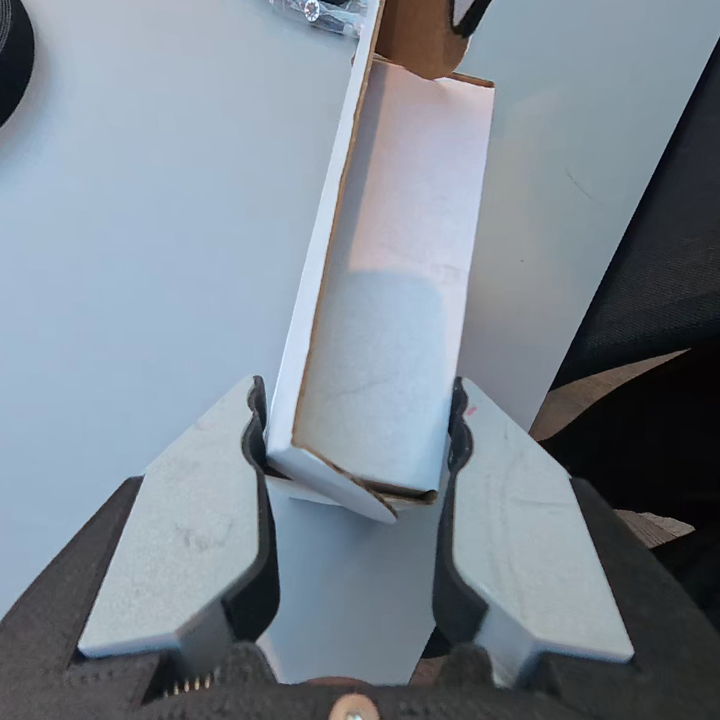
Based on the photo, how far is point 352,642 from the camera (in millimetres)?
189

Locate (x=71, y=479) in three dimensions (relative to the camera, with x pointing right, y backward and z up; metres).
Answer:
(-0.141, -0.205, -0.060)

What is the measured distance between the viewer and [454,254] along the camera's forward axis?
14.6cm

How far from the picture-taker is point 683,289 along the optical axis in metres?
0.229

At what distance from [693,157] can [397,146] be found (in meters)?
0.246

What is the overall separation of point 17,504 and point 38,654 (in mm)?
189

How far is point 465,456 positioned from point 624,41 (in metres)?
0.385

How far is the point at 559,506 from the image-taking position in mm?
81

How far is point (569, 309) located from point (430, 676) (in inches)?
10.07

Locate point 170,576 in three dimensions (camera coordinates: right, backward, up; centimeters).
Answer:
(-3.1, -6.6, -3.6)

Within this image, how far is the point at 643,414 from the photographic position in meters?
0.406

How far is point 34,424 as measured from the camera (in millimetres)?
213

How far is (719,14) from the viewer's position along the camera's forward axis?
1.200 feet

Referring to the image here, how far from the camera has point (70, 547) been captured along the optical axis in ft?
0.234

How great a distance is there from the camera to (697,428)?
0.349m

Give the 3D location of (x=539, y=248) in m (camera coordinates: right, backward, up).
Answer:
(0.111, -0.279, 0.064)
